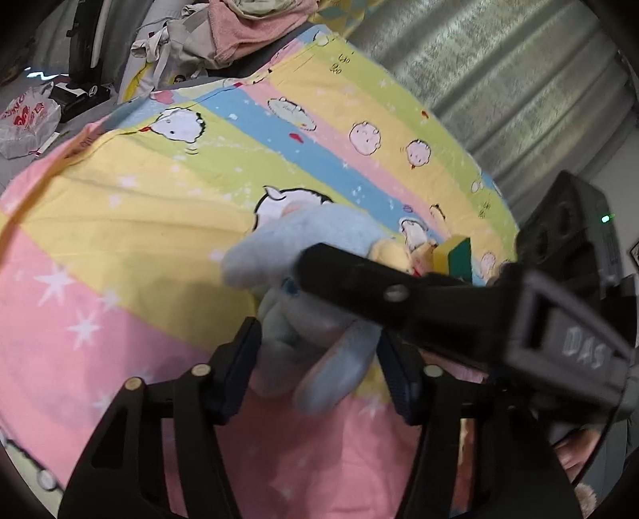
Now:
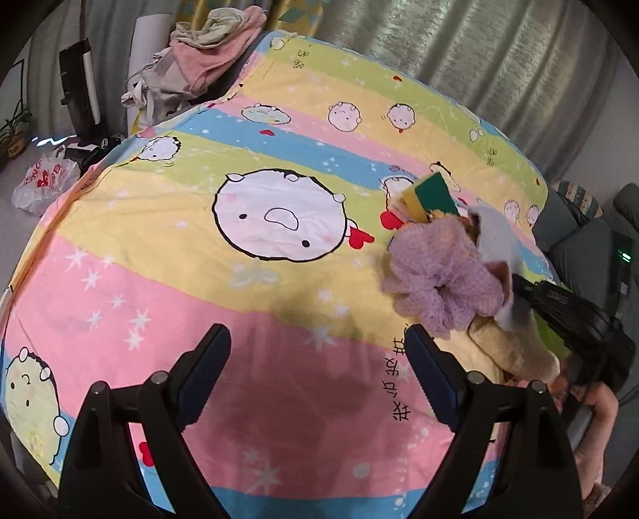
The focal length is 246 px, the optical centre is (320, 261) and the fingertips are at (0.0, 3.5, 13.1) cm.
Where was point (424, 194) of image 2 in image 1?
[454, 260]
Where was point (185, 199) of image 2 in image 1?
[219, 213]
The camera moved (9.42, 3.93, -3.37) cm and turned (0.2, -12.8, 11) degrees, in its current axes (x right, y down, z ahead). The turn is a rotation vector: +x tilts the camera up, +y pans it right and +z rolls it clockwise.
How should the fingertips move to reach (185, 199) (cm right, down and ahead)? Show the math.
In image 1: (219, 213)
Lens distortion: too large to triangulate
Depth ≈ 21.5 cm
Right of the camera ≈ -13.6 cm
Down from the camera ≈ -6.3 cm
From the fingertips = (right, down, depth) - fingertips = (-13.6, -6.3, 21.5) - (0.0, 3.5, 13.1) = (-13.6, -9.8, 8.4) cm
Would the fingertips close on that exact spot? no
